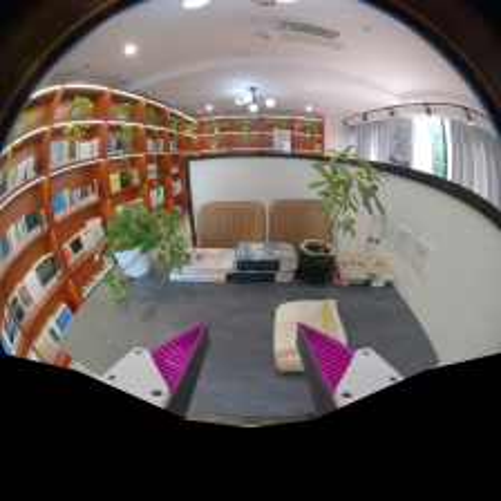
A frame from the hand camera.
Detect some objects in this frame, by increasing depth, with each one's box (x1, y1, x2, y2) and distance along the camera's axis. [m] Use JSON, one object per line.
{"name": "folded beige towel", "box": [273, 300, 347, 371], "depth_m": 0.454}
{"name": "white wall socket", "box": [394, 224, 414, 257], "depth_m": 0.544}
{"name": "white potted plant", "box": [94, 201, 188, 300], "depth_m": 0.589}
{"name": "book", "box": [333, 253, 396, 286], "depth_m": 0.634}
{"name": "book", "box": [233, 271, 295, 282], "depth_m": 0.659}
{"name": "book", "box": [235, 242, 297, 271], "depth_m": 0.663}
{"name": "book", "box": [170, 268, 226, 282], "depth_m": 0.673}
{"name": "book", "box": [181, 248, 235, 275], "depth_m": 0.707}
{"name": "brown chair", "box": [197, 201, 266, 248], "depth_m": 1.160}
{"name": "brown chair", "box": [268, 199, 333, 250], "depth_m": 1.181}
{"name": "book", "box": [110, 172, 121, 192], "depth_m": 1.761}

